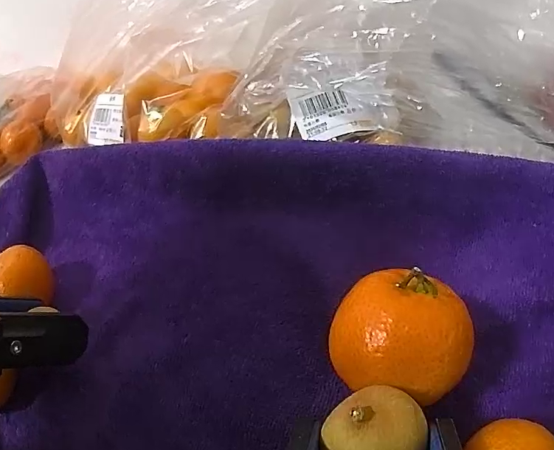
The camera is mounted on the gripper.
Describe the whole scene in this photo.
A purple cloth is spread over a surface, with orange citrus-like fruits on it and a dull yellow-tan fruit between the jaws of a gripper at the bottom edge. Part of another dark gripper is at the left, next to orange fruit. Behind the cloth are clear plastic bags, some with orange fruit inside and two with white barcode labels.

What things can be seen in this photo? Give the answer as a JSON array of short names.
["purple cloth", "orange fruits", "yellow-tan fruit", "clear plastic bags", "white barcode labels", "gripper parts"]

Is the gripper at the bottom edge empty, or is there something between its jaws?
There is something between its jaws.

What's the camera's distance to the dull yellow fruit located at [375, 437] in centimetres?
9.5cm

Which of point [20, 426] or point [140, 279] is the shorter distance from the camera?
Point [20, 426]

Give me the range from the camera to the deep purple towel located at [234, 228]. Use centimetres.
21.2cm

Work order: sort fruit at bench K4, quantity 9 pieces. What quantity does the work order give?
9 pieces

